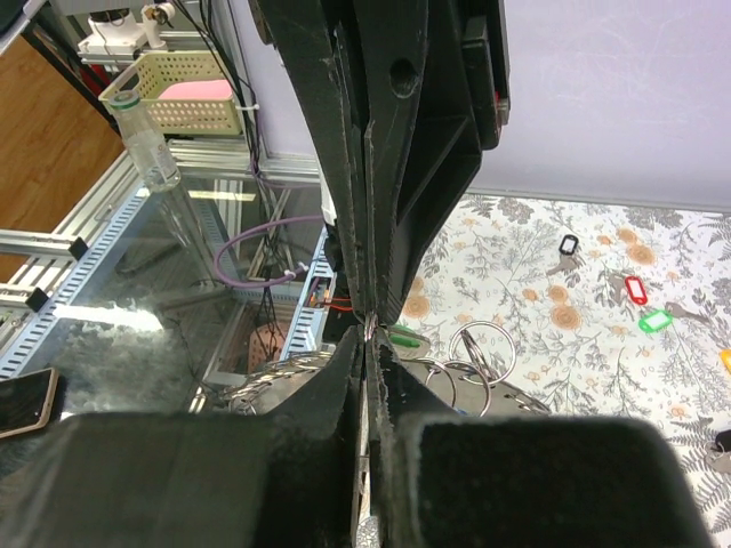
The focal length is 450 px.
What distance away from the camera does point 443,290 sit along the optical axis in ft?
2.097

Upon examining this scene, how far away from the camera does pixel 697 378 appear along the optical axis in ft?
1.754

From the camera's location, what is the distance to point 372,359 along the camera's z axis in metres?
0.111

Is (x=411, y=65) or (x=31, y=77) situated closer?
(x=411, y=65)

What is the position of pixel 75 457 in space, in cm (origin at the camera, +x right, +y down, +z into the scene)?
(-2.2, 1.3, 3.2)

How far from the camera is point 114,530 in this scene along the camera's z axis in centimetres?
2.9

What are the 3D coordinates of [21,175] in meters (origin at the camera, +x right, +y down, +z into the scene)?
(-1.393, -0.416, 1.766)

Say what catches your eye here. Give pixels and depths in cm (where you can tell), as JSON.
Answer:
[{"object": "black tag", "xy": [568, 243], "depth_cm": 68.4}, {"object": "red tag", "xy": [635, 289], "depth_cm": 62.5}, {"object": "keyring", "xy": [488, 393]}, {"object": "green tag", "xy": [653, 323], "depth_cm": 58.8}]

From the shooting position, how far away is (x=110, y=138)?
224.0cm

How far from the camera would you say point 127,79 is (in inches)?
38.22

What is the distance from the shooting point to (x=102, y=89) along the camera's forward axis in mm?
1457

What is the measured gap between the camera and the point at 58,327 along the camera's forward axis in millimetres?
624

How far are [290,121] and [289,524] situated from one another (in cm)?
83.6

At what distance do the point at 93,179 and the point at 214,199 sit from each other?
171.4cm

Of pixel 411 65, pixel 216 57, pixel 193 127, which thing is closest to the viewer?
pixel 411 65

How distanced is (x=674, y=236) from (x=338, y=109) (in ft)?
2.414

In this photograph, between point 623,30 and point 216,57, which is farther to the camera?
point 216,57

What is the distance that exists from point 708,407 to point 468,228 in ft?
1.268
